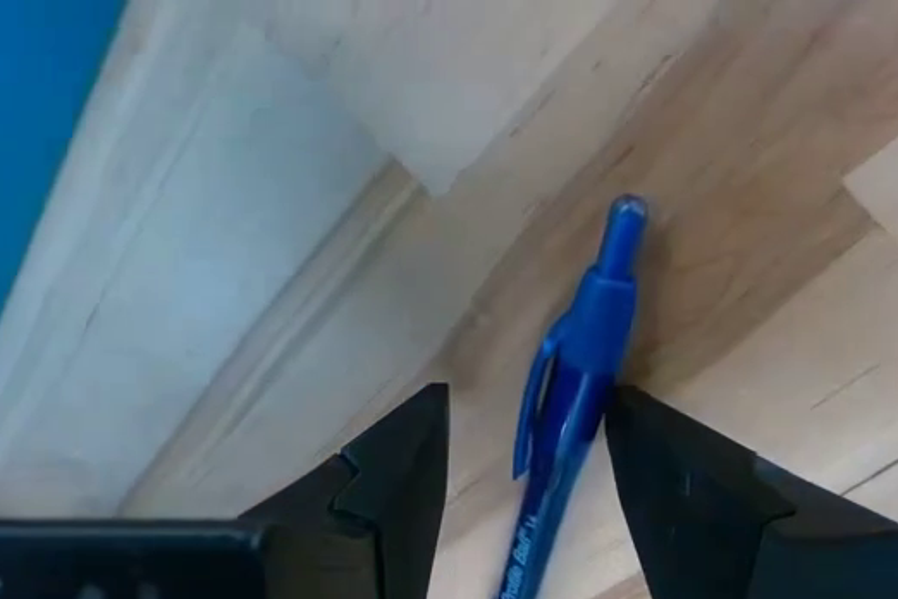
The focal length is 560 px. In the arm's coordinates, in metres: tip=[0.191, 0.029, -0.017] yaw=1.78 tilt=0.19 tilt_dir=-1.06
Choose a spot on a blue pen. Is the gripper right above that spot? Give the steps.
Blue pen: pixel (580, 362)
Where the gripper would land: (540, 412)
Gap right in the image ≈ 0.008 m
Gap up in the image ≈ 0.013 m
Image right, in the arm's axes = (cos(yaw), sin(yaw)) = (cos(1.78), sin(1.78)) = (-0.208, 0.978)
Image up, in the arm's axes = (-sin(yaw), cos(yaw)) = (-0.978, -0.208)
Move = gap right × image right + gap up × image up = 0.008 × (-0.208, 0.978) + 0.013 × (-0.978, -0.208) = (-0.014, 0.005) m
New position = tip + move = (0.191, 0.029) + (-0.014, 0.005) = (0.177, 0.034) m
Distance to move = √((-0.014)² + 0.005²) = 0.015 m
Lined up (within 0.02 m)? 0.015 < 0.02, so yes
